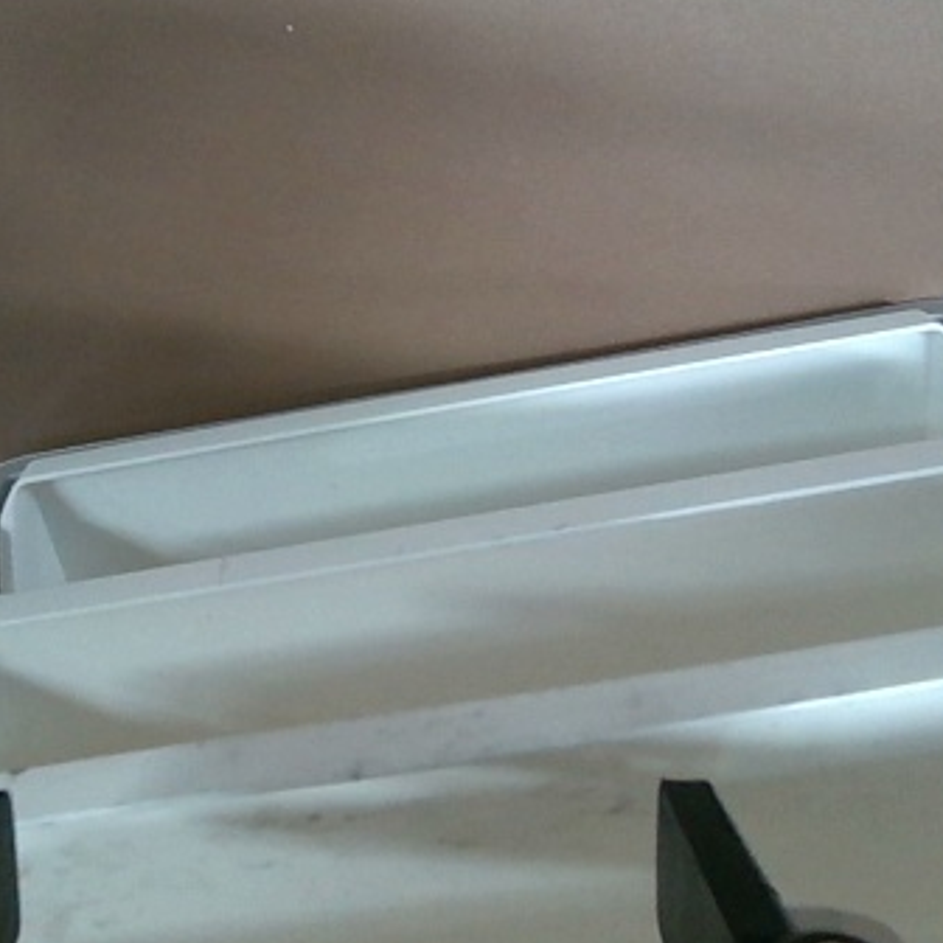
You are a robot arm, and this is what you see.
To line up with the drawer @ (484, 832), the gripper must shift right.
